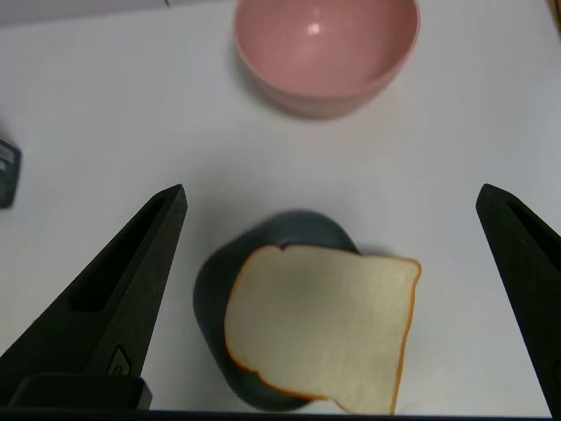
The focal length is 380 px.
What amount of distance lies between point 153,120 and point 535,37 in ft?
1.29

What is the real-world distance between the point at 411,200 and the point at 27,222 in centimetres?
35.3

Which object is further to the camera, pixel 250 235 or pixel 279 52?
pixel 279 52

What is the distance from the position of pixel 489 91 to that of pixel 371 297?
0.800 ft

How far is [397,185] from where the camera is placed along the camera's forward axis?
335mm

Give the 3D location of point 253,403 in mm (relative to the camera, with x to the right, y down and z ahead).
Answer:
(-19, 137, 268)

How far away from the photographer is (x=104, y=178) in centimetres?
36.9

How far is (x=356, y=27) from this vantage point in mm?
375

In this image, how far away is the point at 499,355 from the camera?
0.28 m

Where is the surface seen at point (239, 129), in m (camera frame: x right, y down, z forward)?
(-0.040, -0.078, 0.371)

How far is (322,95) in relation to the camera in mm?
296

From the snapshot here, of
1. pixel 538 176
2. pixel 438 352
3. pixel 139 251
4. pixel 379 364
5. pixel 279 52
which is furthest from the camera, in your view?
pixel 279 52

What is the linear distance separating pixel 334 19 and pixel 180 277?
0.960 ft

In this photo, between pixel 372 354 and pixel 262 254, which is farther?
pixel 262 254

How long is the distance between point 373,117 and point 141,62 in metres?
0.25

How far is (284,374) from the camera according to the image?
257 mm

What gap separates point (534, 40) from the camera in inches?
14.48

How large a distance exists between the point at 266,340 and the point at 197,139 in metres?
0.20

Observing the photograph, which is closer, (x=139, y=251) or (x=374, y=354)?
(x=139, y=251)

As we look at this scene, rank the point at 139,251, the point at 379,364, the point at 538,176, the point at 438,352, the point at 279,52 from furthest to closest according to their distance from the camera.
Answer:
1. the point at 279,52
2. the point at 538,176
3. the point at 438,352
4. the point at 379,364
5. the point at 139,251

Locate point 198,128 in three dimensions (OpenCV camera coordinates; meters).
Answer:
(-0.080, -0.080, 0.375)

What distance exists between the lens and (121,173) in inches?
14.50

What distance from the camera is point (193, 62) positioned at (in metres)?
0.40
